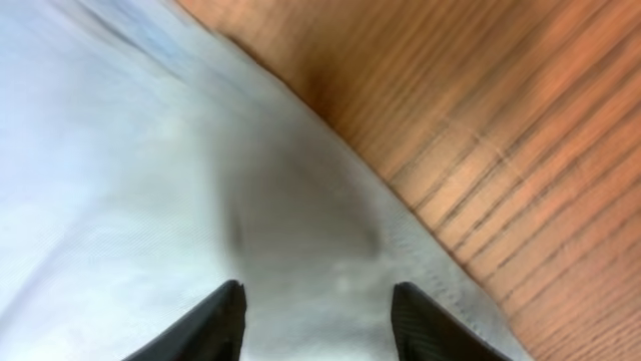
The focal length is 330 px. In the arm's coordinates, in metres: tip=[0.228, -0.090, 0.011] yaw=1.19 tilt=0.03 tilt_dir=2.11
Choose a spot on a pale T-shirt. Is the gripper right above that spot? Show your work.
Pale T-shirt: pixel (150, 181)
Spot straight below the gripper: (316, 254)
Error right in the picture ≈ -0.054 m
Error up in the picture ≈ 0.028 m
Picture right, in the arm's axes = (cos(yaw), sin(yaw)) = (cos(1.19), sin(1.19)) = (0.372, 0.928)
Picture up, in the arm's axes = (-sin(yaw), cos(yaw)) = (-0.928, 0.372)
Move = error right × picture right + error up × picture up = -0.054 × (0.372, 0.928) + 0.028 × (-0.928, 0.372) = (-0.046, -0.040) m
Goal = tip + move = (0.228, -0.090) + (-0.046, -0.040) = (0.182, -0.130) m
Distance to move = √((-0.046)² + (-0.040)²) = 0.061 m
Lined up (within 0.02 m)? 0.061 ≥ 0.02, so no
